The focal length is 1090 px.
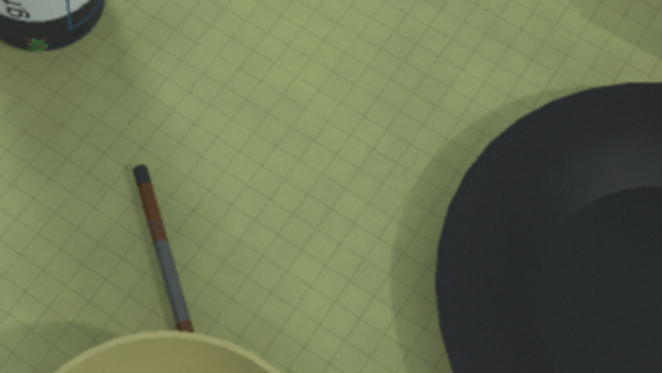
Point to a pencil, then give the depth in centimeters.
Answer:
(163, 249), 55.1 centimeters

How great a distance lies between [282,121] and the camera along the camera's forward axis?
0.603 m

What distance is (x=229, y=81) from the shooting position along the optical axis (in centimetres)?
60.9

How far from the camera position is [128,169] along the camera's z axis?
57.6cm

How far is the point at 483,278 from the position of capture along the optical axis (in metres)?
0.567

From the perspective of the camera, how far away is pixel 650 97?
2.048ft

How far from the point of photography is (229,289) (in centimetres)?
55.5

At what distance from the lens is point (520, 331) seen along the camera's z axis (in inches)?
22.19
